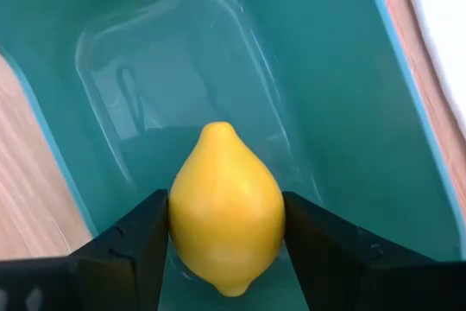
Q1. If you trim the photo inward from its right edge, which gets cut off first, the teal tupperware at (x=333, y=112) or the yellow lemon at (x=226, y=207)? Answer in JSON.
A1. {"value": "the teal tupperware"}

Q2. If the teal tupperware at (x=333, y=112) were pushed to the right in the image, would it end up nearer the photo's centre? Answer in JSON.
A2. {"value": "no"}

